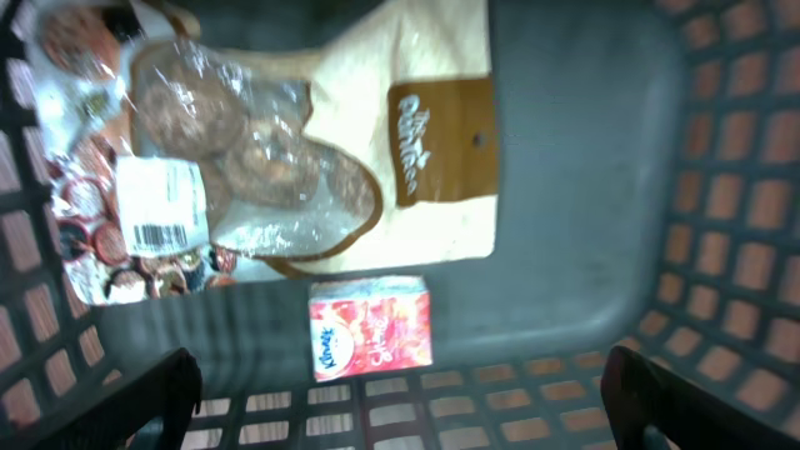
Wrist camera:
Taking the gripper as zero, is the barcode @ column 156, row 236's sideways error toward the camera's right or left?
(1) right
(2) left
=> 2
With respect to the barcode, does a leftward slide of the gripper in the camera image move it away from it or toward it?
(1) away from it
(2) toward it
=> 2
